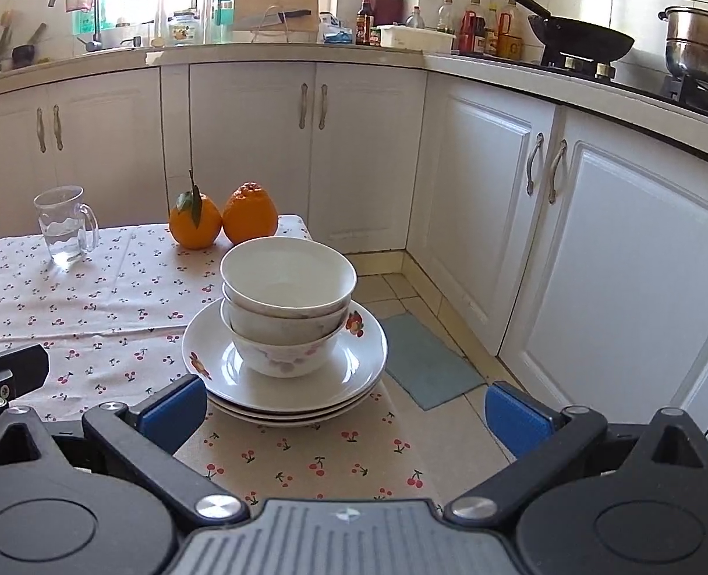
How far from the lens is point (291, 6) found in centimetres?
140.7

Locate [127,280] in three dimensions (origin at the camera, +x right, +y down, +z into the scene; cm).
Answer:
(-29.6, -0.8, 51.2)

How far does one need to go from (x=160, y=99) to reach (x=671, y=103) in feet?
4.089

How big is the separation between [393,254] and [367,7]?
100.2 centimetres

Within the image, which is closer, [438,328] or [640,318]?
[640,318]

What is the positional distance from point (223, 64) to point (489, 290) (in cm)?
98.9

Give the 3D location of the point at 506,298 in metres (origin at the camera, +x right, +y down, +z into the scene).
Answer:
(0.388, 0.028, 1.055)

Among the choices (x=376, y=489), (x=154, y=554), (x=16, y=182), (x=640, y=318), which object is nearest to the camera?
(x=154, y=554)

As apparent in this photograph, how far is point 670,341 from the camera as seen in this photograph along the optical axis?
0.596 m

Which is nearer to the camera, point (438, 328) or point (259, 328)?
point (259, 328)

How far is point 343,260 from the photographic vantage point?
1.223 feet

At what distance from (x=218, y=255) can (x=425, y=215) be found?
39.26 inches

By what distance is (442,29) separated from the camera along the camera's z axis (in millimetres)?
1378

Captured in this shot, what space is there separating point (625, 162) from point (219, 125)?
1079 millimetres

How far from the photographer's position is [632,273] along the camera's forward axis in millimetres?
672

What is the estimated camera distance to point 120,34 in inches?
50.97

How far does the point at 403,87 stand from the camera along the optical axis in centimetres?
129.1

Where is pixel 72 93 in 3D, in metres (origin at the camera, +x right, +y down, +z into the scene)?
(-0.825, -0.568, 0.983)

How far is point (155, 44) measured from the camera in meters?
1.242

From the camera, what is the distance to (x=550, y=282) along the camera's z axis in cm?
89.9

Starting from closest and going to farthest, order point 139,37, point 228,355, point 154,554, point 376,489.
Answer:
point 154,554 < point 376,489 < point 228,355 < point 139,37

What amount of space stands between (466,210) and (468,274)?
185 mm

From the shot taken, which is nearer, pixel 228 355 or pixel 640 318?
pixel 228 355
